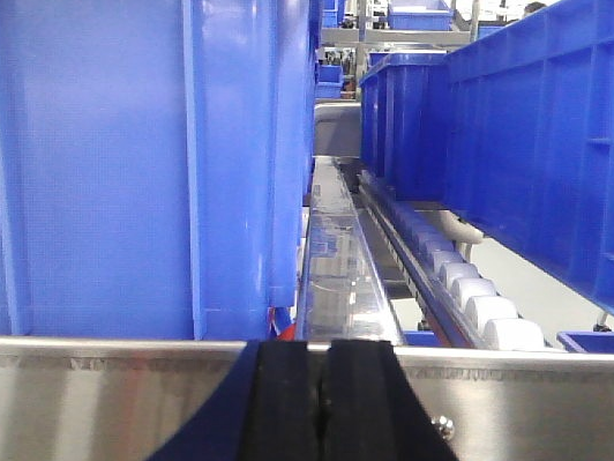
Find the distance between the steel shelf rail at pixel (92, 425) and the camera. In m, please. It's roughly 0.193m from the lens.
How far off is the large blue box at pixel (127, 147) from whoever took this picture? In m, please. Maybe 0.211m.
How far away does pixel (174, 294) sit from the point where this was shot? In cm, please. About 22.6cm.
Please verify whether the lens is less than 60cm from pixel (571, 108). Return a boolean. True
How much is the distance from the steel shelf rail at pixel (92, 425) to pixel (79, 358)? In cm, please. Roughly 2.3cm.
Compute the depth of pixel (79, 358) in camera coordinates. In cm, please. That's 19.4cm.
